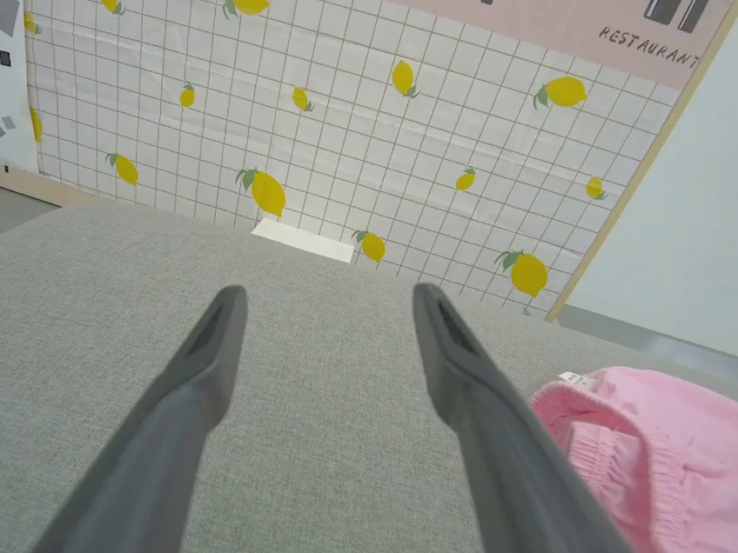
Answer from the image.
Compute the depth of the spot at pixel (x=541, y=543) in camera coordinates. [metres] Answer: I'd say 0.067 m.
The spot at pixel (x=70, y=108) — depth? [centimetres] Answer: I'd say 86.3 cm.
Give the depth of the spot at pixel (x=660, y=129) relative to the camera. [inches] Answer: It's about 32.4 in away.
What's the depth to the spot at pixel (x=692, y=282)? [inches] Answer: The depth is 45.2 in.
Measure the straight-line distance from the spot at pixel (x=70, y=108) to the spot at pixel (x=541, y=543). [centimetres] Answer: The distance is about 114.0 cm.
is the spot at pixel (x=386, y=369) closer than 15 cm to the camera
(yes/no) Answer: No
